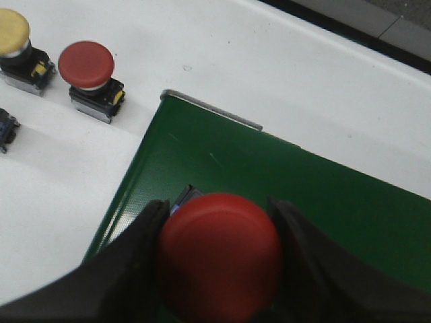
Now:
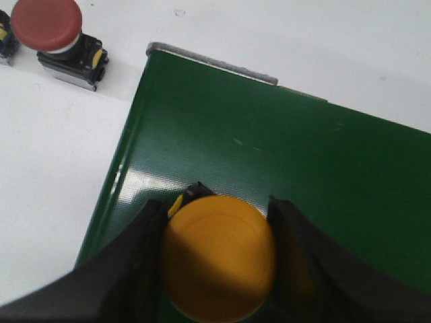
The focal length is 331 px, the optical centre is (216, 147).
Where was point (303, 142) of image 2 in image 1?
[279, 178]
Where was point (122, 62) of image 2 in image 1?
[135, 102]
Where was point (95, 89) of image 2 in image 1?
[109, 122]
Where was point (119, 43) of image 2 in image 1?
[134, 87]
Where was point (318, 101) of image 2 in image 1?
[293, 147]
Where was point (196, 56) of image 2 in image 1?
[200, 103]
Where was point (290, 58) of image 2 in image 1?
[274, 112]
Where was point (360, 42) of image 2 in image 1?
[332, 105]
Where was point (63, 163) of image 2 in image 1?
[74, 181]
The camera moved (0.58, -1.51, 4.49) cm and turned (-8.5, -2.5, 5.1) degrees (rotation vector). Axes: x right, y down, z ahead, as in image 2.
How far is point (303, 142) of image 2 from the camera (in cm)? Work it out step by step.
In image 1: (279, 178)
Lens distortion: small
Without the rotation = (279, 178) rotated by (8.5, 2.5, -5.1) degrees = (294, 122)
Parallax in y = 122 - 142 = -20 px
Pixels from centre = 122 - 147 = -25 px
Depth = (focal length * move down - pixels from centre * move ahead) / parallax = (331 * (-1.51) - (-25) * 4.49) / (-20) = (-499.81 - (-112.25)) / (-20) = -387.56 / (-20) = 19.4 cm
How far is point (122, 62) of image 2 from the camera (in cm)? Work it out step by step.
In image 1: (135, 102)
Lens distortion: small
Without the rotation = (135, 102) rotated by (8.5, 2.5, -5.1) degrees = (142, 58)
Parallax in x = 142 - 122 = 20 px
Pixels from centre = 142 - 216 = -74 px
Depth = (focal length * move right - pixels from centre * move ahead) / parallax = (331 * 0.58 - (-74) * 4.49) / 20 = (191.98 - (-332.26)) / 20 = 524.24 / 20 = 26.2 cm
